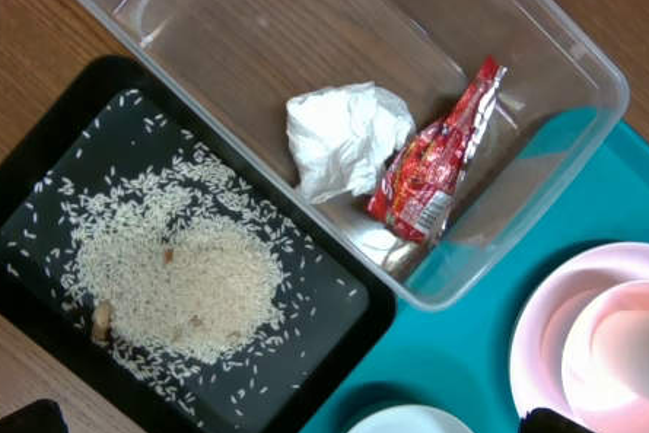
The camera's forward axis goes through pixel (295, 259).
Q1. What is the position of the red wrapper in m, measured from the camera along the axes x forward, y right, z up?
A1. (0.328, 0.080, 0.041)

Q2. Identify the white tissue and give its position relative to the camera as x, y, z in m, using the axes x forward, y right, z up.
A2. (0.310, 0.035, 0.090)

